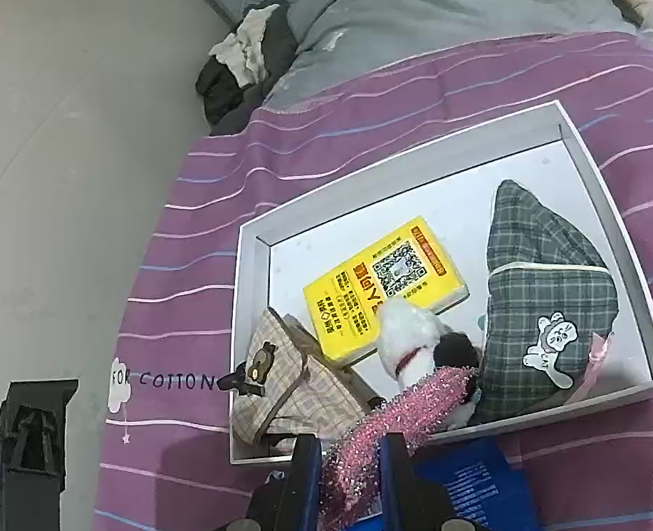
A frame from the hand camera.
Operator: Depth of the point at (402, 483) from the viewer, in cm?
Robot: 8.5 centimetres
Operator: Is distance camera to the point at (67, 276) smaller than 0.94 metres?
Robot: Yes
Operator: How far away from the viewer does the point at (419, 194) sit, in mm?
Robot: 322 millimetres
